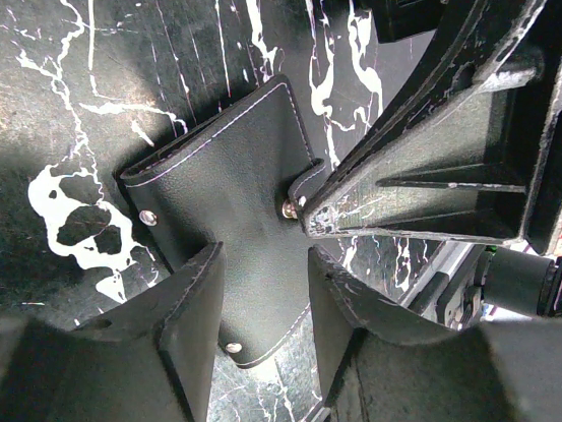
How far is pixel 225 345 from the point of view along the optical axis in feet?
0.55

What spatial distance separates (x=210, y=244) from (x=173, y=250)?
13 millimetres

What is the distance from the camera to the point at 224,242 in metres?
0.15

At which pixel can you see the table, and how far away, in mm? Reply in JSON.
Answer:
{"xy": [35, 76], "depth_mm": 106}

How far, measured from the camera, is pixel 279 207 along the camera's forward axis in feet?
0.57

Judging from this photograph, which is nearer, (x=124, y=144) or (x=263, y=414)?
(x=124, y=144)

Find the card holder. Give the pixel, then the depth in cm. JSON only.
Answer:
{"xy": [234, 198], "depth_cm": 15.3}

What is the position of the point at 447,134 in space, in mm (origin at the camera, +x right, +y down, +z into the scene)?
(57, -26, 135)

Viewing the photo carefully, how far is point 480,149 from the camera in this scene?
14.0 cm

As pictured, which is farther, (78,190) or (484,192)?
(484,192)

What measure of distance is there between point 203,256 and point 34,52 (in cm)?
7.6

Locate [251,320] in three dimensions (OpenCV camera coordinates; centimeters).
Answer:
(-1.3, 4.7, 17.2)

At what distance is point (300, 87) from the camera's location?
185mm

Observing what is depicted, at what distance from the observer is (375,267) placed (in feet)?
0.90

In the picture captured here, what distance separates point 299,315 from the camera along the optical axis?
19.7 centimetres

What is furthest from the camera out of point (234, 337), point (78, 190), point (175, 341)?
point (234, 337)

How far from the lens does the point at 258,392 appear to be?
206mm

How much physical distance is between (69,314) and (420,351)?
4.70 inches

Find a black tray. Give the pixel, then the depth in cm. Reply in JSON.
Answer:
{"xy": [406, 0], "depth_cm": 17.1}
